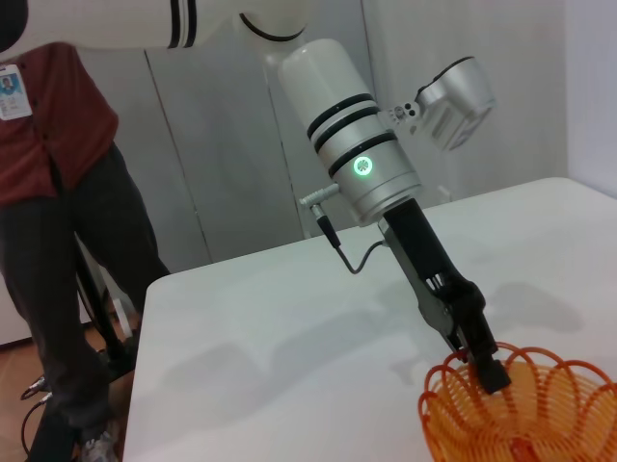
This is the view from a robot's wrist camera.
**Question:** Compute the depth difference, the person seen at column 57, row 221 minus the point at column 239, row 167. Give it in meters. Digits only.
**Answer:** -0.72

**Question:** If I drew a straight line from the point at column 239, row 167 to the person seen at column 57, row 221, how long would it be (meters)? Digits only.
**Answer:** 0.80

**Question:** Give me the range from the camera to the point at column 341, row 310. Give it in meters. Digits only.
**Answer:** 0.62

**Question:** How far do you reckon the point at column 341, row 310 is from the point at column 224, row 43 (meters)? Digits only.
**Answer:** 1.42

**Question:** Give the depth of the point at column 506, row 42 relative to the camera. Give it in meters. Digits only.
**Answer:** 1.08

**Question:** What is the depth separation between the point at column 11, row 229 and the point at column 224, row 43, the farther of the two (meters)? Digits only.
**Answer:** 0.59

